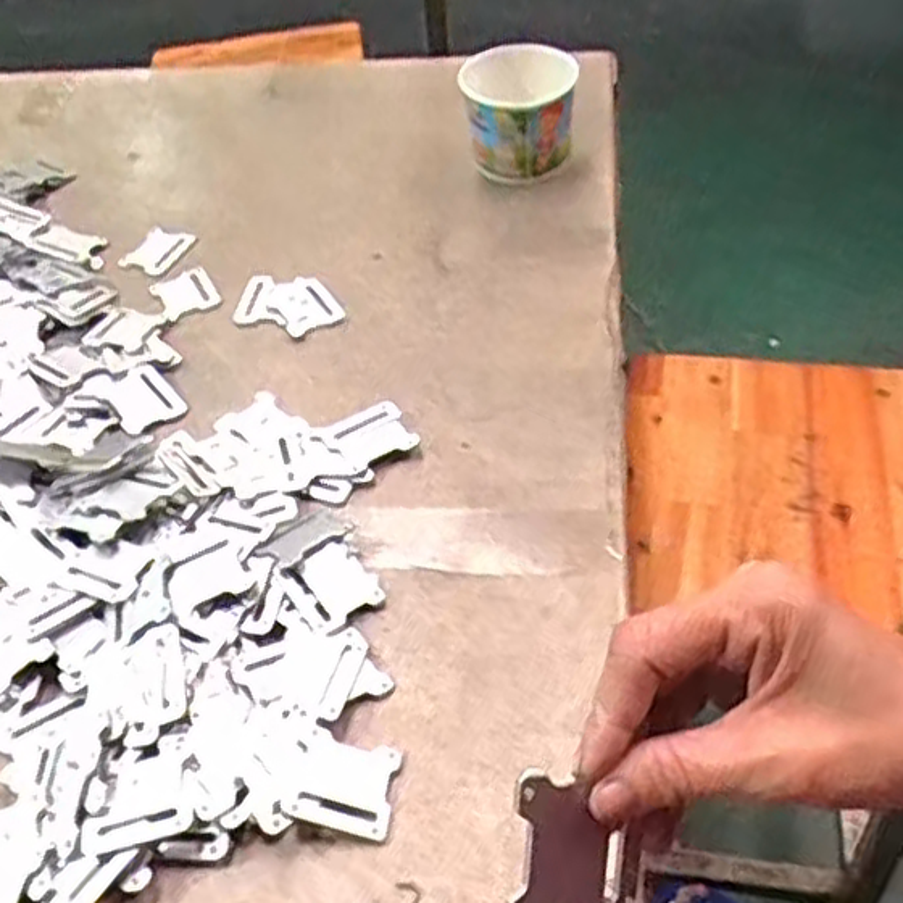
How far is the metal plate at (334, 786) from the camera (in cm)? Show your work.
Endpoints: (283, 783), (391, 813)
True size ≈ 5.3 cm
Size in pixels = sqrt((391 - 283)^2 + (813 - 783)^2) = 112 px
Focal length ≈ 960 px
Depth = focal length * true size / size in pixels = 960 * 5.3 / 112 = 45.4 cm
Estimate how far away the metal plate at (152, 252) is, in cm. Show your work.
Endpoints: (118, 263), (196, 238)
True size ≈ 6.6 cm
Size in pixels = sqrt((196 - 118)^2 + (263 - 238)^2) = 82 px
Depth = focal length * true size / size in pixels = 960 * 6.6 / 82 = 77.3 cm
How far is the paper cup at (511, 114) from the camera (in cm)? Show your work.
Endpoints: (518, 43), (518, 183)
True size ≈ 11.2 cm
Size in pixels = 183 - 43 = 140 px
Depth = focal length * true size / size in pixels = 960 * 11.2 / 140 = 76.8 cm
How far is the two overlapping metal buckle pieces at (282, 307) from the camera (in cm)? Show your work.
Endpoints: (234, 311), (346, 315)
True size ≈ 8.2 cm
Size in pixels = sqrt((346 - 234)^2 + (315 - 311)^2) = 112 px
Depth = focal length * true size / size in pixels = 960 * 8.2 / 112 = 70.3 cm
